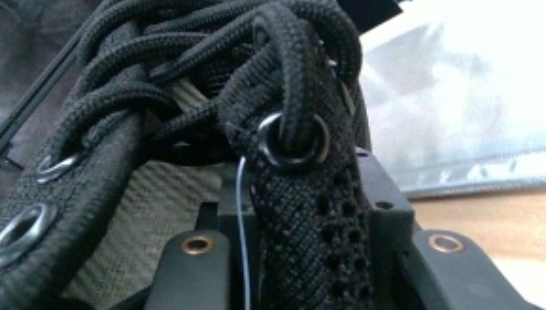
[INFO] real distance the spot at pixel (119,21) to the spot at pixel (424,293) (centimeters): 8
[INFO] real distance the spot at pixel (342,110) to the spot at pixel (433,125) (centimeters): 33
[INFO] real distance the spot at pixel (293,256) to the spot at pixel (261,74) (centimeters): 3
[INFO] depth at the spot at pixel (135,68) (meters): 0.09
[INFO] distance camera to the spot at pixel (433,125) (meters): 0.38
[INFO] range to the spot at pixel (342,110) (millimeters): 79
